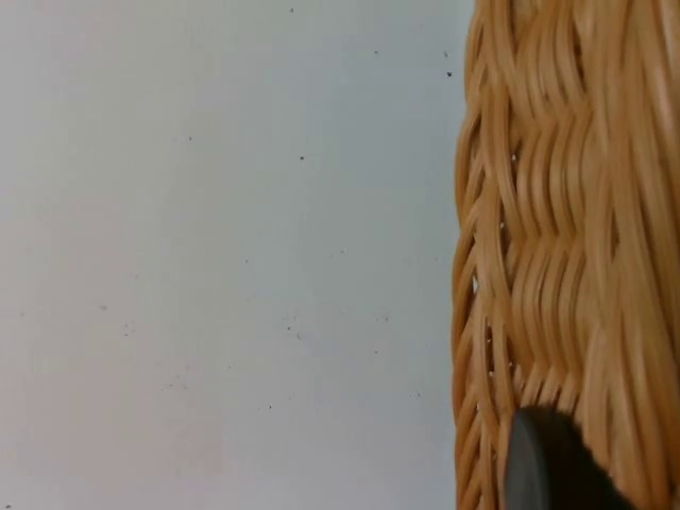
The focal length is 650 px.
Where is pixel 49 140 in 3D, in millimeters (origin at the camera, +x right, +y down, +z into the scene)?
(-114, -49, 254)

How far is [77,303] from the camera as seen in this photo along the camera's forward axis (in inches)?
10.18

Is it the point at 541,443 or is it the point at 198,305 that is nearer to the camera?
the point at 541,443

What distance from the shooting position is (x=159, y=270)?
272mm

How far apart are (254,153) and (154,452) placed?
0.431 feet

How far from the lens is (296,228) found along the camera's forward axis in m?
0.280

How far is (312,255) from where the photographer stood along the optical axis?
28.0 centimetres

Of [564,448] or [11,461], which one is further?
[11,461]

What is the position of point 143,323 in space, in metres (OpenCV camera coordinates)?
(-0.083, 0.023, 0.270)

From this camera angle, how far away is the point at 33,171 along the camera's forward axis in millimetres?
251

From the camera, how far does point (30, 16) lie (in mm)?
250

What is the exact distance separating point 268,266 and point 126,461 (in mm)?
98

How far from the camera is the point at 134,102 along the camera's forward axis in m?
0.267

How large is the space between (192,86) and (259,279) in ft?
0.283

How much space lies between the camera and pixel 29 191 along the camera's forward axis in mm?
251

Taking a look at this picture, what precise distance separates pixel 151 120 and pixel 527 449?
21.8cm

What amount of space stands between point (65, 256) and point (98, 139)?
0.048 m

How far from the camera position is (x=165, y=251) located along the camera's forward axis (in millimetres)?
273

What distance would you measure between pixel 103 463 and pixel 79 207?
103 mm

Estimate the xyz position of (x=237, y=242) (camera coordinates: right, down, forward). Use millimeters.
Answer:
(-46, -10, 280)
